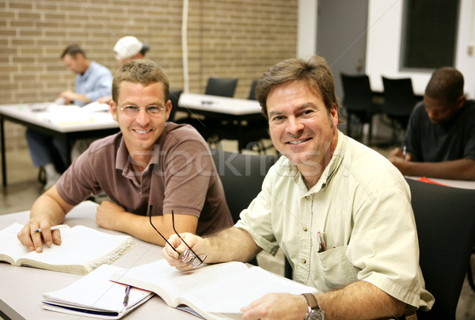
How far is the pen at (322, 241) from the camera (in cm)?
128.5
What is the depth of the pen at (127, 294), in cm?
113.1
